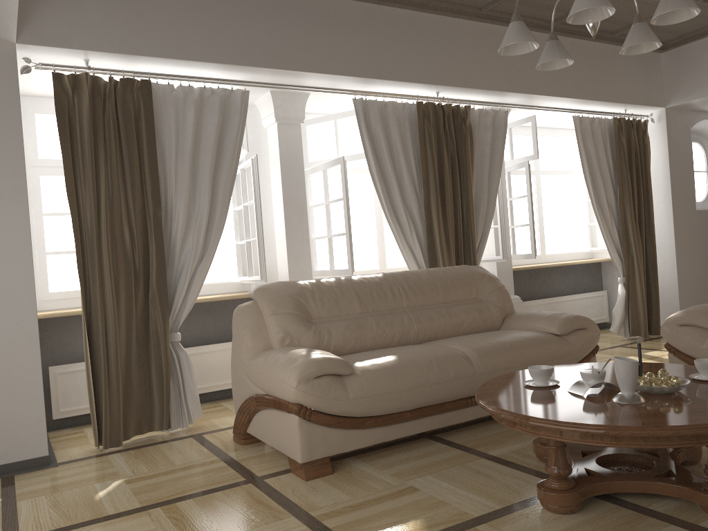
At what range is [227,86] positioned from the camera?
4.39 meters

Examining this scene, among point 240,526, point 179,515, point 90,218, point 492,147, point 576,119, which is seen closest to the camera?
point 240,526

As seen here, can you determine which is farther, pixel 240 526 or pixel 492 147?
pixel 492 147

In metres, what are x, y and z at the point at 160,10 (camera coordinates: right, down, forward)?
(-1.17, -1.55, 3.71)

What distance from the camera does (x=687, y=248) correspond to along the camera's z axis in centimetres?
635

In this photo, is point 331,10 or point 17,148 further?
point 331,10

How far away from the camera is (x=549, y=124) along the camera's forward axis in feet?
21.7

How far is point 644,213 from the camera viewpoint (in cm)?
621

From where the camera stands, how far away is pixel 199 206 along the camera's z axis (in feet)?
13.1

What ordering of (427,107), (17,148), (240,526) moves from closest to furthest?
(240,526) → (17,148) → (427,107)

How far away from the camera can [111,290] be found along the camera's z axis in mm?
3588

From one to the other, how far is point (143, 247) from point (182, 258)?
0.91 feet

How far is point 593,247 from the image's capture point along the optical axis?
7.01 m

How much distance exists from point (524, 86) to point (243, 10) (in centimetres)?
252

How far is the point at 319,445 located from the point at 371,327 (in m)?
0.92

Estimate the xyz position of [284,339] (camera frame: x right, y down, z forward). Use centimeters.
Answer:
(-38, 40, 335)

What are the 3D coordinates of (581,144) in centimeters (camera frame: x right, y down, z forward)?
(216, -115, 583)

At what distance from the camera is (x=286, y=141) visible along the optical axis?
4.69 metres

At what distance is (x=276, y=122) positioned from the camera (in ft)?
15.3

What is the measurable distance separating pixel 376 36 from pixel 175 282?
7.48ft

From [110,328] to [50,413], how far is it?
105cm

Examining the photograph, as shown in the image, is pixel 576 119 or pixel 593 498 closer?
pixel 593 498

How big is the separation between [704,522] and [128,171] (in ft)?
11.0
